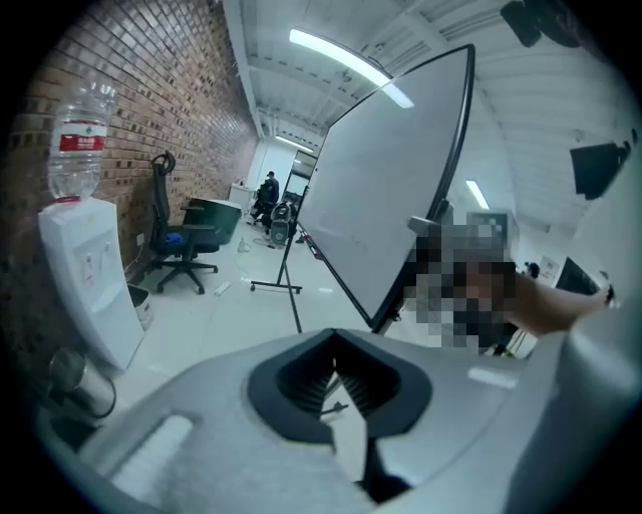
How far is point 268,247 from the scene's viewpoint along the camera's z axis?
97.00 inches

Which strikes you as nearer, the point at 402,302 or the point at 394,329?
the point at 402,302

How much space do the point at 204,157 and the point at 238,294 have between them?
5.694 ft

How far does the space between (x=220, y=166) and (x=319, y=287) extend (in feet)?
8.067

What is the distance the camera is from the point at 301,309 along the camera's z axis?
1.415m

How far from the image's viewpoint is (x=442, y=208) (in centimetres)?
24.6

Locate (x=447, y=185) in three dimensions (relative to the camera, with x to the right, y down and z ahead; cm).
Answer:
(25.2, -14.3, 23.9)

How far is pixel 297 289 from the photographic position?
1655 millimetres

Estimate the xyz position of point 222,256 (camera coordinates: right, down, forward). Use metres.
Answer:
(-1.264, 0.010, 1.685)

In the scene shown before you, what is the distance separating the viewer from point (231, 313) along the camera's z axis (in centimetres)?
103.9

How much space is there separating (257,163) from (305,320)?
441.6cm

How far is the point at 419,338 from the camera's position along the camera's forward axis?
151.8 centimetres

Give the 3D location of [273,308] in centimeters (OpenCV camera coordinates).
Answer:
(-45.1, 47.8, 128.4)

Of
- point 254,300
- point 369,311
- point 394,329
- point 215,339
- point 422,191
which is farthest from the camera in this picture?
point 394,329

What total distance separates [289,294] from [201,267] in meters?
0.920

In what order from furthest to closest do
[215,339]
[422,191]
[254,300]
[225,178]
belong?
1. [225,178]
2. [254,300]
3. [215,339]
4. [422,191]

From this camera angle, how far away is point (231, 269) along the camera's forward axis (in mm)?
1539

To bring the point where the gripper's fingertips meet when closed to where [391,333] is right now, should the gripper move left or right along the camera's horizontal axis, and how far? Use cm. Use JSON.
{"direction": "right", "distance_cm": 74.5}

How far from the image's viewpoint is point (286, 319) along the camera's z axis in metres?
1.228

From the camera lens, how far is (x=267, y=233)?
121.64 inches

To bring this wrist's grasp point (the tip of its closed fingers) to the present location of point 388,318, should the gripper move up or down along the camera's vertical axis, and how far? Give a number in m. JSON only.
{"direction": "down", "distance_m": 0.091}

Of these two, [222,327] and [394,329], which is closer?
[222,327]

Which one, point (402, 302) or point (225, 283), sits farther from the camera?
point (225, 283)

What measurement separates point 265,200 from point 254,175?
1.415 m

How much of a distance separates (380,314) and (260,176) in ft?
15.647

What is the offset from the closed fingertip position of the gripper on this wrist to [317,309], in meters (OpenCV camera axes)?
(-0.070, 0.505, 1.398)

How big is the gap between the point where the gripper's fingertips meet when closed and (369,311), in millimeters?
287
